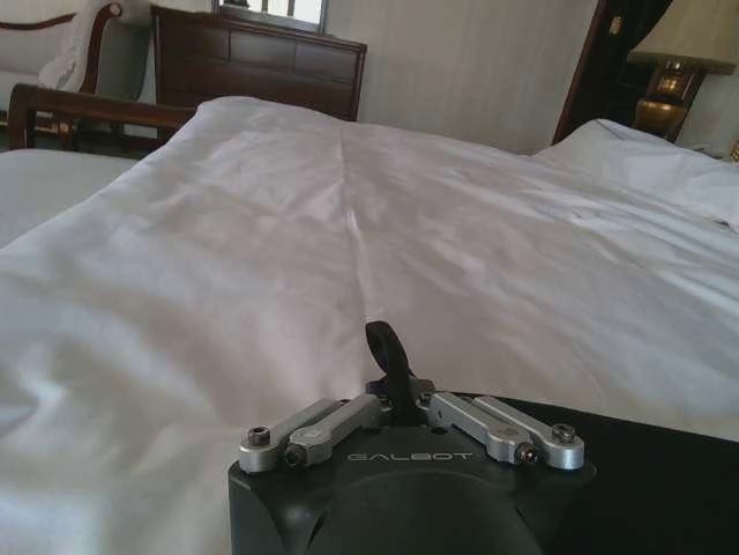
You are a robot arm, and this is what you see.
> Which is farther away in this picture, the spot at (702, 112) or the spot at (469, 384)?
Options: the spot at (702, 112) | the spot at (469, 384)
the spot at (702, 112)
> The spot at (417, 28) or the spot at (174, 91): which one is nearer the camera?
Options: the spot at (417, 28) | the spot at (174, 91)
the spot at (174, 91)
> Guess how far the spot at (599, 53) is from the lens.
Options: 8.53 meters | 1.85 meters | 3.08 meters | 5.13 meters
3.08 meters
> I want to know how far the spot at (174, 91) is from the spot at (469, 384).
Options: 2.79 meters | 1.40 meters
2.79 meters
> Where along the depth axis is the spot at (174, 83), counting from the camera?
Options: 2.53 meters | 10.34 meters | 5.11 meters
2.53 meters
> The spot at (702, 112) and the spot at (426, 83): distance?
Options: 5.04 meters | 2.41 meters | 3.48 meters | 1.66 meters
1.66 meters
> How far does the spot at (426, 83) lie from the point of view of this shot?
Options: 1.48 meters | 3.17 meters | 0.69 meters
3.17 meters
